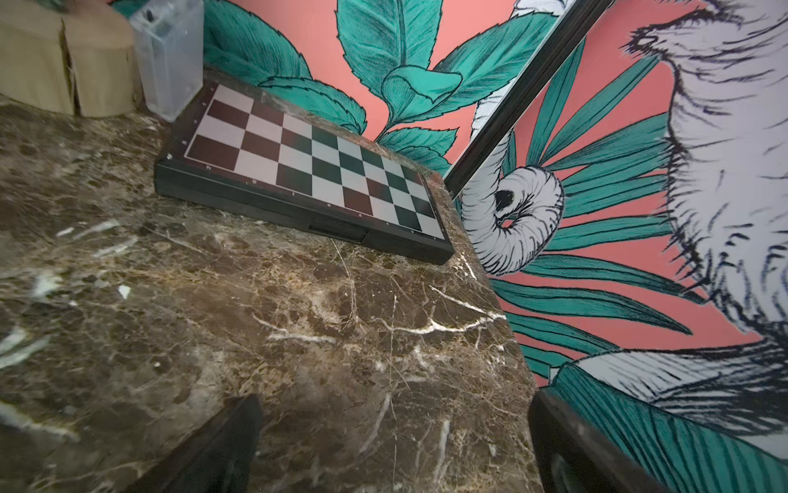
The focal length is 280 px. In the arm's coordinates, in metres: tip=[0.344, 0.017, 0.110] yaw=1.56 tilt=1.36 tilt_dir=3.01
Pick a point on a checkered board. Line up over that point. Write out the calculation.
Checkered board: at (250, 144)
Where the gripper would land: (306, 480)
Gap right in the image: about -0.118 m
Gap up in the image: about 0.212 m
Image right, in the arm's axes = (cos(yaw), sin(yaw)) = (cos(1.56), sin(1.56)) = (0.011, 1.000)
Image up, in the arm's axes = (-sin(yaw), cos(yaw)) = (-1.000, 0.011)
Move = gap right * image right + gap up * image up = -0.118 * (0.011, 1.000) + 0.212 * (-1.000, 0.011) = (-0.213, -0.116) m
Target = tip + move = (0.344, 0.017) + (-0.213, -0.116) = (0.131, -0.099) m
Length of the move = sqrt((-0.213)^2 + (-0.116)^2) = 0.243 m
Lined up before the move (within 0.02 m)? 0.243 >= 0.02, so no
